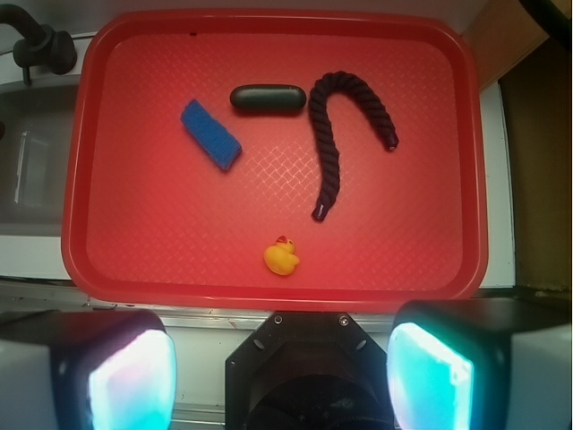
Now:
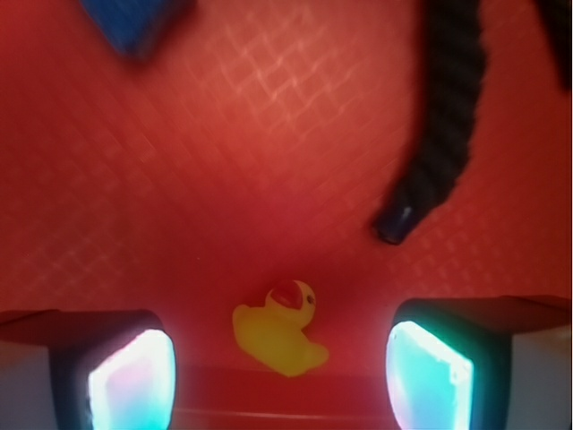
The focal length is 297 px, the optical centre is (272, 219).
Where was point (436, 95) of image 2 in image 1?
[323, 166]
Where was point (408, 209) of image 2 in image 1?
[322, 205]
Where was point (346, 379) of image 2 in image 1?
[317, 288]
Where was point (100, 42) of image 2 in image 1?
[213, 166]
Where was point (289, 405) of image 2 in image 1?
[290, 295]
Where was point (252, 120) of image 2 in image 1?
[263, 184]
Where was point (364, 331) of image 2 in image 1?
[320, 263]
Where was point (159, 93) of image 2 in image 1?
[232, 179]
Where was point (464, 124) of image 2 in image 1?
[334, 173]
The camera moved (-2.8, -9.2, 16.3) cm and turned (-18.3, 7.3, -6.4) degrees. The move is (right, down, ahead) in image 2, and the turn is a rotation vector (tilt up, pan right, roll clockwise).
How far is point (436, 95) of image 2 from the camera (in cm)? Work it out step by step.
In image 1: (323, 166)
Lens distortion: too large to triangulate
Depth ≈ 9.2 cm
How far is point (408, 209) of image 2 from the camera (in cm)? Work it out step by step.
In image 1: (322, 205)
Lens distortion: small
Without the rotation = (322, 205) rotated by (18.3, -7.3, 6.4) degrees = (292, 110)
Parallax in x = 292 − 408 = -116 px
Pixels from centre = 292 − 272 = 20 px
Depth = (focal length × move right − pixels from centre × move ahead) / parallax = (297 × (-2.8) − 20 × 16.3) / (-116) = (-831.6 − 326) / (-116) = -1157.6 / (-116) = 10.0 cm
